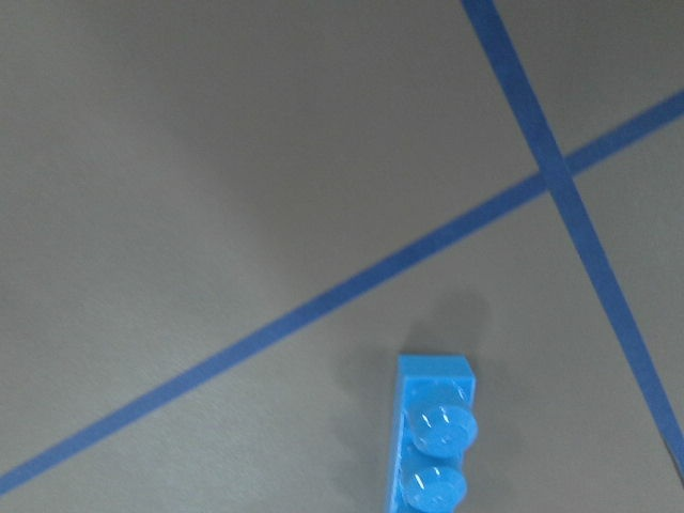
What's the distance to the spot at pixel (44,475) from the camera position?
25.5 cm.
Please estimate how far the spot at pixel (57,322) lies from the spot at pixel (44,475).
9.3 cm.
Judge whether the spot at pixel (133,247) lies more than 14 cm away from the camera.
Yes.
